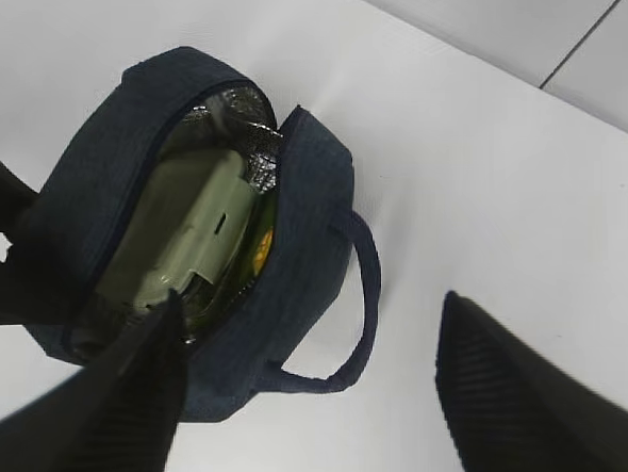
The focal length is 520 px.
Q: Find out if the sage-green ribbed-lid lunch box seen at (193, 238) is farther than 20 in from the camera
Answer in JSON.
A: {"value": false}
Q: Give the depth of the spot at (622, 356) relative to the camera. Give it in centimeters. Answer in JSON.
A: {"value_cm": 47.5}
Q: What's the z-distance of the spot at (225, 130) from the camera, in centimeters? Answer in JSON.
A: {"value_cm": 43.6}
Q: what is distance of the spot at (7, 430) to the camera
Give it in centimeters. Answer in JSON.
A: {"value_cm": 7.2}
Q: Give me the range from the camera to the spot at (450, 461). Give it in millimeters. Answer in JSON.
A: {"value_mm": 453}
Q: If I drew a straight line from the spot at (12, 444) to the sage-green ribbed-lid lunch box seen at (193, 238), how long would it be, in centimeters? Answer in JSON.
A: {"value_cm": 30.8}
